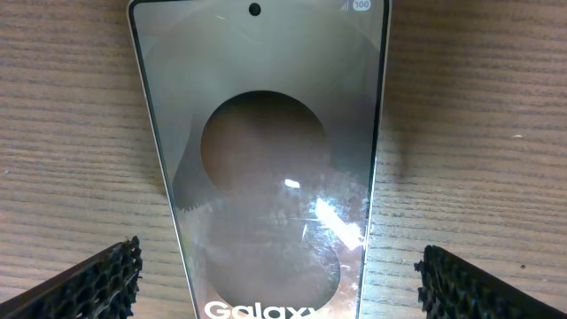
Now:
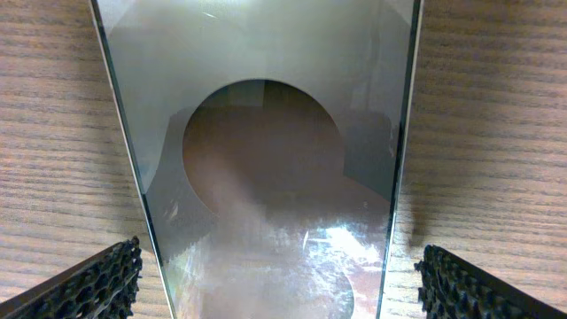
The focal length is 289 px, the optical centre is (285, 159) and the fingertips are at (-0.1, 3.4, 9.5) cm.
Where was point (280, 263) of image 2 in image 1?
[279, 239]
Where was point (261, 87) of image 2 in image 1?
[263, 96]
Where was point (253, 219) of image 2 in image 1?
[257, 202]
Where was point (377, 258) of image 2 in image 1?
[359, 234]
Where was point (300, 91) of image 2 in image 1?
[294, 99]
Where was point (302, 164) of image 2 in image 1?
[297, 157]
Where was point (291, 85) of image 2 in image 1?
[287, 95]
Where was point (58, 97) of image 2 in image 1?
[99, 103]
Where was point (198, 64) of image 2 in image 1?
[213, 78]
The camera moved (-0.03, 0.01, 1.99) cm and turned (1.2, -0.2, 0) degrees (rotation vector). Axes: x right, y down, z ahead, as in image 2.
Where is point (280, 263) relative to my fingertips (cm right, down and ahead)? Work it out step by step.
Same point in image 1: (279, 239)
Lens distortion: small, but the parallax is too slight for a reliable depth
Depth by eye: about 10.0 cm
Right of the camera = (x - centre x) * depth / focal length = (280 - 285) * 10.0 / 289 = -0.2 cm
Down from the camera = (y - centre y) * depth / focal length = (263 - 159) * 10.0 / 289 = 3.6 cm
Offset = (right, down, depth) - fingertips = (-0.2, 3.6, 10.0) - (-0.1, 3.4, 9.5) = (-0.1, 0.2, 0.5) cm
Between the fingers? yes
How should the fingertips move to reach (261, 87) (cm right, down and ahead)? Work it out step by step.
Same point in image 1: (263, 96)
Lens distortion: small
With the camera's turn undone = (263, 96) rotated by (-1.2, 0.2, 0) degrees = (264, 102)
Parallax in y = 102 - 87 = 15 px
Pixels from centre = 102 - 159 = -57 px
Depth = (focal length * move down - pixels from centre * move ahead) / parallax = (289 * 0.01 - (-57) * 1.99) / 15 = (2.89 - (-113.43)) / 15 = 116.32 / 15 = 7.8 cm
Right of the camera = (x - centre x) * depth / focal length = (261 - 285) * 7.8 / 289 = -0.6 cm
Down from the camera = (y - centre y) * depth / focal length = (87 - 159) * 7.8 / 289 = -1.9 cm
Offset = (right, down, depth) - fingertips = (-0.6, -1.9, 7.8) - (-0.1, 3.4, 9.5) = (-0.5, -5.3, -1.7) cm
Between the fingers? no
